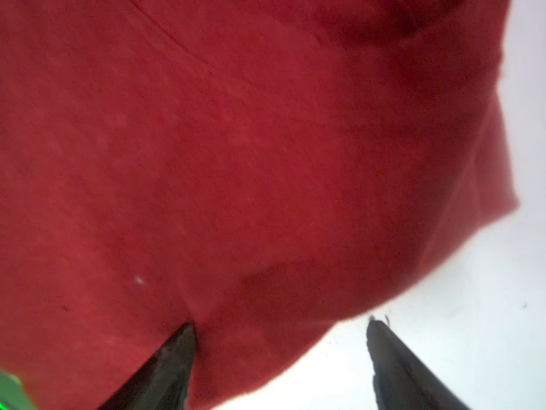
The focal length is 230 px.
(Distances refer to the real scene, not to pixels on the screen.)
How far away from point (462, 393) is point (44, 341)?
212 mm

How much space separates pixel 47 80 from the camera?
0.07 m

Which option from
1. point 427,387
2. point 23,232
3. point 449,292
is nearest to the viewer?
point 427,387

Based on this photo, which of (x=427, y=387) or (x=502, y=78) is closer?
(x=427, y=387)

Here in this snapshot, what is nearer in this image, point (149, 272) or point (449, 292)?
point (149, 272)

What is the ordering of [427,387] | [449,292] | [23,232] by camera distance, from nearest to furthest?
[427,387]
[23,232]
[449,292]

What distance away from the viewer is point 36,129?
0.246 feet

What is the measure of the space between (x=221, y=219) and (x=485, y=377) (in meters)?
0.18

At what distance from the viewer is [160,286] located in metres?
0.08

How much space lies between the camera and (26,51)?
70mm

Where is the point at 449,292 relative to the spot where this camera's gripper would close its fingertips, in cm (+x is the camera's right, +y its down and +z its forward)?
(8.7, -0.6, 2.0)

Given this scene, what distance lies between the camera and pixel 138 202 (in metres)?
0.08

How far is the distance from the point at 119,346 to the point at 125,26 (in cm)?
10.0

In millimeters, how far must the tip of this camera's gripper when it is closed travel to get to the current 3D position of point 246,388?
27

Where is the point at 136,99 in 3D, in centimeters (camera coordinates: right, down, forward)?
(-4.1, -3.0, 7.1)

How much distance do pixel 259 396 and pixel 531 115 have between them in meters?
0.18

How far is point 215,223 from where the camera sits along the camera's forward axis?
0.252 ft

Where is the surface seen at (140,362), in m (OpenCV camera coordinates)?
(-0.050, 0.056, 0.091)

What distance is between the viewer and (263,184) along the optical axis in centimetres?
7.5

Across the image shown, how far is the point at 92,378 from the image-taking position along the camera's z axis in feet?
0.30

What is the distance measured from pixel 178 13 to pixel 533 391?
260 millimetres

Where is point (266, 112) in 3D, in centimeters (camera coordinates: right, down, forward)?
(-0.2, -2.7, 7.2)

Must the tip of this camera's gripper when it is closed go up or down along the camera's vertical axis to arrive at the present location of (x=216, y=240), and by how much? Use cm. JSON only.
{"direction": "up", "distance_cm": 3.8}

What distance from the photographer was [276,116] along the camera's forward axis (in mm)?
72

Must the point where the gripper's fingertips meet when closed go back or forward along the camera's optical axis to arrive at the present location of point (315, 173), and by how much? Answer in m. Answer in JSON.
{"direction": "back", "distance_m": 0.020}

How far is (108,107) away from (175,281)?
0.182ft

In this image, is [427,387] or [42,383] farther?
[42,383]
